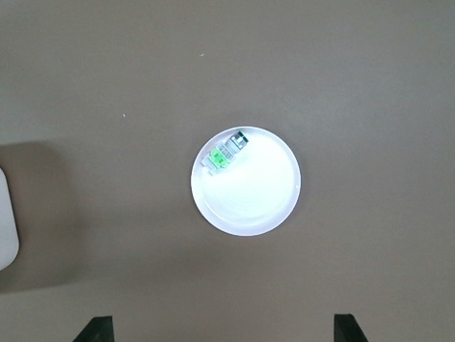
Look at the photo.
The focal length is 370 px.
Operator: So how far away from us is the plate located at (248, 199) in this picture, in centimetres? Digits only.
Robot: 64.4
Operator: Edge to edge, how wide is the plate located at (248, 199), in centimetres? Digits only.
Robot: 18.5
